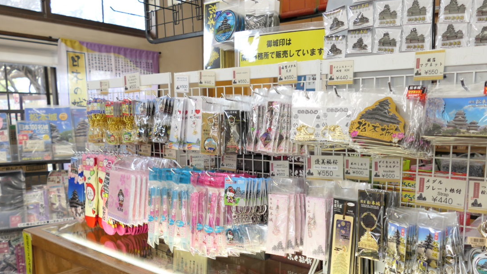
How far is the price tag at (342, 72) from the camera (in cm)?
83.2
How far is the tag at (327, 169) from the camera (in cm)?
87.4
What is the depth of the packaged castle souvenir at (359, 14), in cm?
91.1
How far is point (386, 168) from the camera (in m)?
0.801
